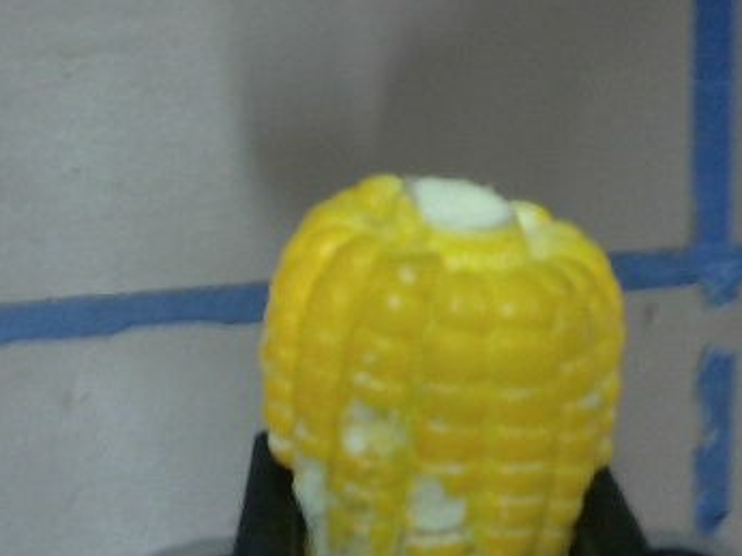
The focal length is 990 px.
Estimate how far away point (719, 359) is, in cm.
24.7
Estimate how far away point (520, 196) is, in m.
0.236
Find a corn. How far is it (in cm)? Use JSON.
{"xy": [444, 335], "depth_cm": 12.9}
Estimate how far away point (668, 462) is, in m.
0.252
